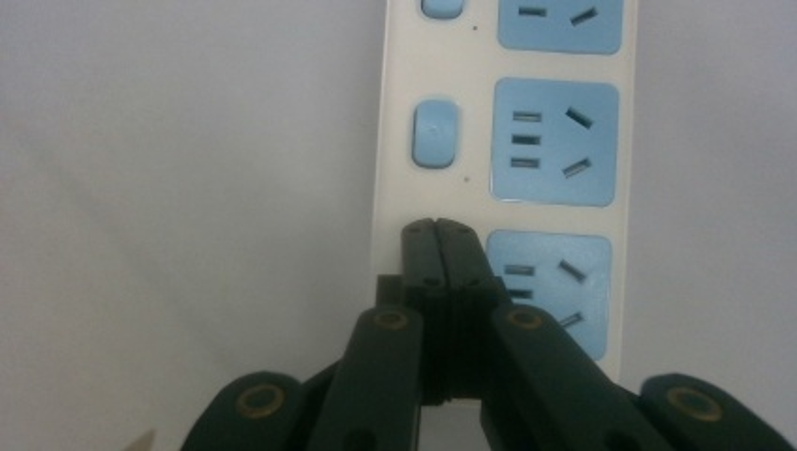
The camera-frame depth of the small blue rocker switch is 11.3 centimetres.
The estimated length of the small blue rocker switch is 1.9 centimetres.
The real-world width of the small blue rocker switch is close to 1.2 centimetres.
